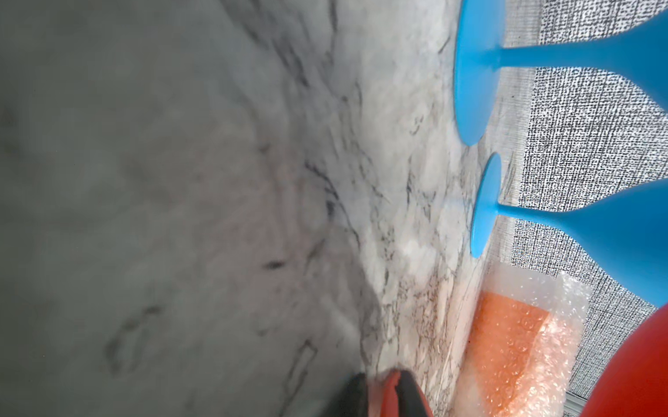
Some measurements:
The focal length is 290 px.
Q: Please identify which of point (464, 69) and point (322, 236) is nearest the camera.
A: point (322, 236)
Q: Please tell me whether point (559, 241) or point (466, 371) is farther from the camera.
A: point (559, 241)
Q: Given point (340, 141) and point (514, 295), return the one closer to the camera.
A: point (340, 141)
